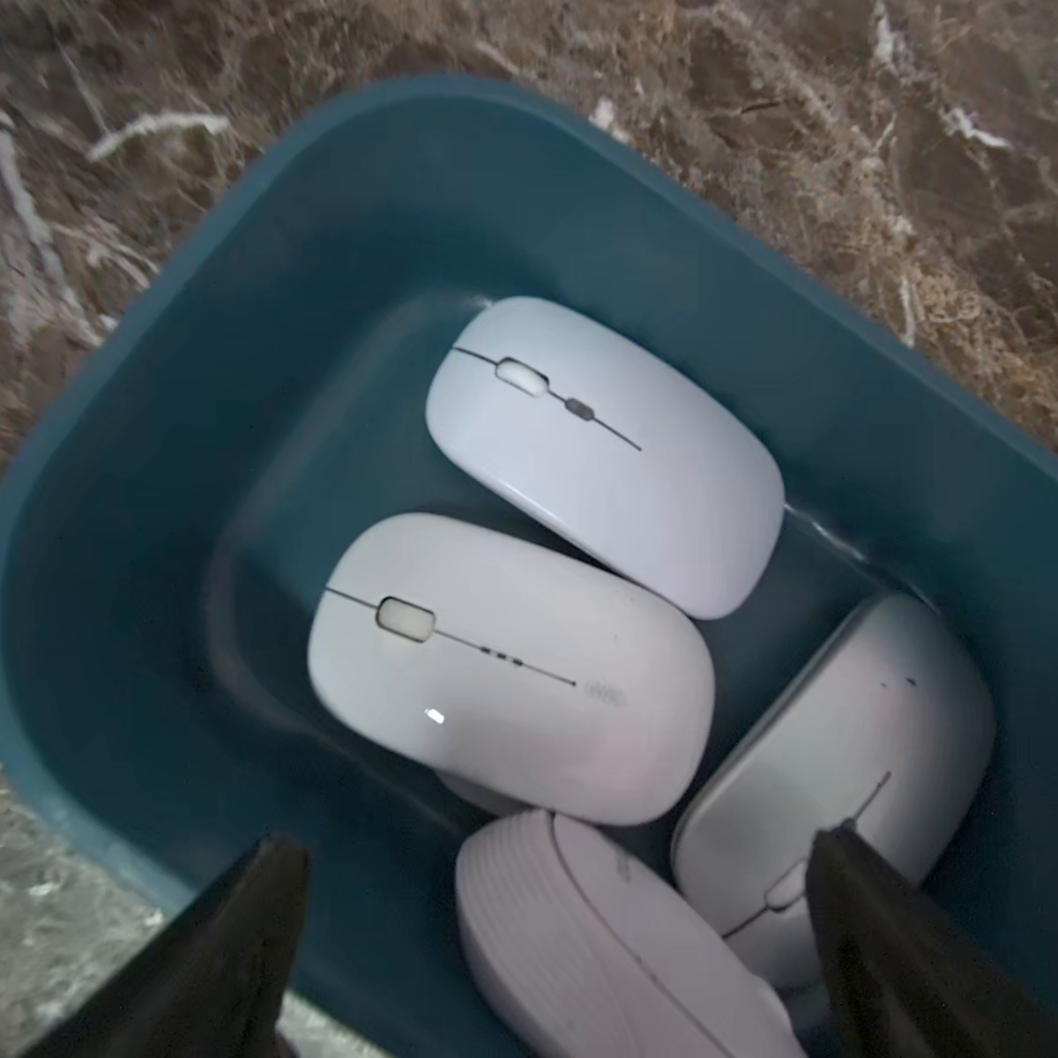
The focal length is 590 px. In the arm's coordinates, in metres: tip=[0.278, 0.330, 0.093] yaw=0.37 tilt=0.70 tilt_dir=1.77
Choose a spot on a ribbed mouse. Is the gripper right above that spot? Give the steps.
Ribbed mouse: pixel (588, 944)
Where the gripper would land: (527, 811)
Gap right in the image ≈ 0.012 m
Gap up in the image ≈ -0.020 m
Image right, in the arm's axes = (cos(yaw), sin(yaw)) = (cos(0.37), sin(0.37)) = (0.932, 0.362)
Image up, in the arm's axes = (-sin(yaw), cos(yaw)) = (-0.362, 0.932)
Move = gap right × image right + gap up × image up = 0.012 × (0.932, 0.362) + (-0.020) × (-0.362, 0.932) = (0.018, -0.014) m
New position = tip + move = (0.278, 0.330) + (0.018, -0.014) = (0.296, 0.316) m
Distance to move = √(0.018² + (-0.014)²) = 0.023 m
Lined up (within 0.02 m)? 0.023 ≥ 0.02, so no
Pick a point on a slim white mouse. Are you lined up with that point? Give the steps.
Slim white mouse: pixel (602, 447)
Where the gripper would land: (527, 811)
Gap right in the image ≈ 0.020 m
Gap up in the image ≈ 0.085 m
Image right, in the arm's axes = (cos(yaw), sin(yaw)) = (cos(0.37), sin(0.37)) = (0.932, 0.362)
Image up, in the arm's axes = (-sin(yaw), cos(yaw)) = (-0.362, 0.932)
Move = gap right × image right + gap up × image up = 0.020 × (0.932, 0.362) + 0.085 × (-0.362, 0.932) = (-0.012, 0.086) m
New position = tip + move = (0.278, 0.330) + (-0.012, 0.086) = (0.266, 0.416) m
Distance to move = √((-0.012)² + 0.086²) = 0.087 m
Lined up (within 0.02 m)? 0.087 ≥ 0.02, so no
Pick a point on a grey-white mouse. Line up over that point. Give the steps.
Grey-white mouse: pixel (848, 748)
Where the gripper would land: (527, 811)
Gap right in the image ≈ 0.088 m
Gap up in the image ≈ 0.011 m
Image right, in the arm's axes = (cos(yaw), sin(yaw)) = (cos(0.37), sin(0.37)) = (0.932, 0.362)
Image up, in the arm's axes = (-sin(yaw), cos(yaw)) = (-0.362, 0.932)
Move = gap right × image right + gap up × image up = 0.088 × (0.932, 0.362) + 0.011 × (-0.362, 0.932) = (0.078, 0.042) m
New position = tip + move = (0.278, 0.330) + (0.078, 0.042) = (0.356, 0.372) m
Distance to move = √(0.078² + 0.042²) = 0.089 m
Lined up to begin with (within 0.02 m)? 0.089 ≥ 0.02, so no
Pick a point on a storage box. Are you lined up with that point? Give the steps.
Storage box: pixel (148, 549)
Where the gripper would land: (527, 811)
Gap right in the image ≈ -0.088 m
Gap up in the image ≈ 0.055 m
Image right, in the arm's axes = (cos(yaw), sin(yaw)) = (cos(0.37), sin(0.37)) = (0.932, 0.362)
Image up, in the arm's axes = (-sin(yaw), cos(yaw)) = (-0.362, 0.932)
Move = gap right × image right + gap up × image up = -0.088 × (0.932, 0.362) + 0.055 × (-0.362, 0.932) = (-0.102, 0.019) m
New position = tip + move = (0.278, 0.330) + (-0.102, 0.019) = (0.176, 0.349) m
Distance to move = √((-0.102)² + 0.019²) = 0.104 m
Lined up (within 0.02 m)? 0.104 ≥ 0.02, so no
